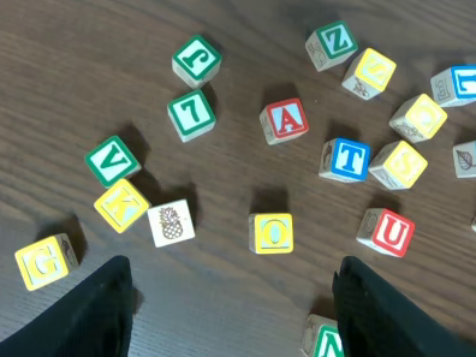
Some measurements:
The left/right displacement of the pineapple-picture cube located at [168, 216] relative to the tool tip is 4.6 cm left.
The distance from the fingertips to the yellow cube located at [123, 204] is 21.3 cm.
With respect to the gripper tips, the lateral displacement of the yellow-faced cube located at [418, 118] is 16.1 cm right.
